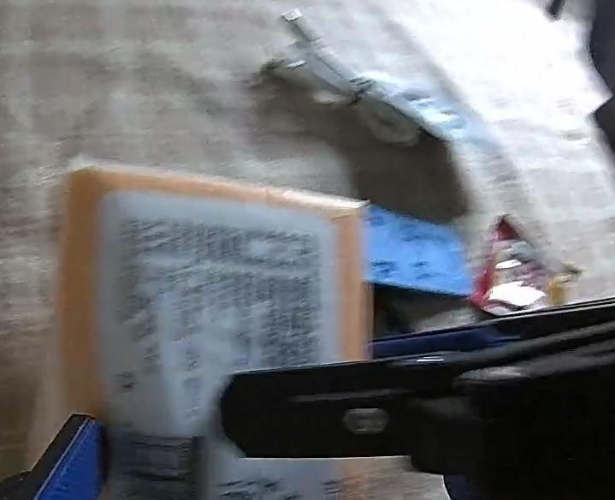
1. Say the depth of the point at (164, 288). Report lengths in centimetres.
Looks like 12.2cm.
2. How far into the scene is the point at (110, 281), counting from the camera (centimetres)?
11.8cm, roughly.
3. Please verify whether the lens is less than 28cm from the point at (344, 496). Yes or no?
Yes
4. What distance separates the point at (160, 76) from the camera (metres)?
Somewhere near 0.245m.
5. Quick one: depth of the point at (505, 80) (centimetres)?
The point at (505, 80) sits about 38.4cm away.
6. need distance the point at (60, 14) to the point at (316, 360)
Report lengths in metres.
I'd say 0.233m.
